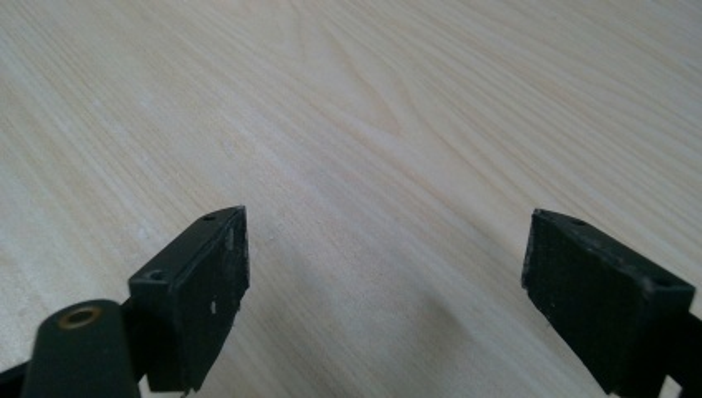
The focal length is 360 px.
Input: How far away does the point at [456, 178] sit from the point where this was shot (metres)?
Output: The point at [456, 178] sits about 0.145 metres away.
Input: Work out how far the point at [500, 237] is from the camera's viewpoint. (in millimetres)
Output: The depth is 136 millimetres.
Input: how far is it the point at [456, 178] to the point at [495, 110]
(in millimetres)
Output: It comes to 47 millimetres.
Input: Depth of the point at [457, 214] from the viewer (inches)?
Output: Estimated at 5.4 inches.
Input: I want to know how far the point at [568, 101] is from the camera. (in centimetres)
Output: Approximately 17.8 centimetres.
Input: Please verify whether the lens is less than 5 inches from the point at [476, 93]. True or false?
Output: false
